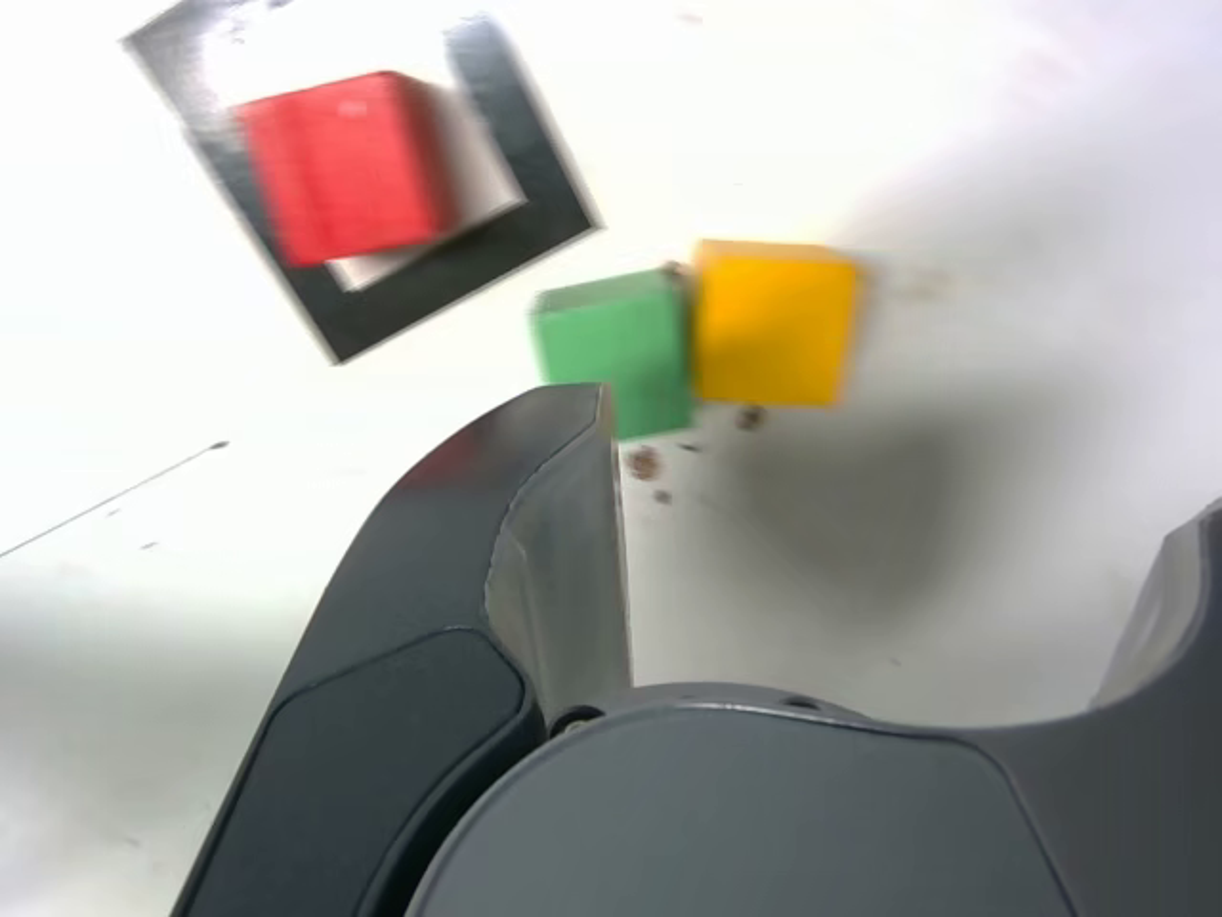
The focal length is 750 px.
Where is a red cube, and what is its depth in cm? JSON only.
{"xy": [350, 163], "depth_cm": 18.4}
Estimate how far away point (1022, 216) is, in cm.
22.7
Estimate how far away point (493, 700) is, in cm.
6.7
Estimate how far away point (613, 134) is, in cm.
21.8
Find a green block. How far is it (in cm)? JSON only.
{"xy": [617, 329], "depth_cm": 20.6}
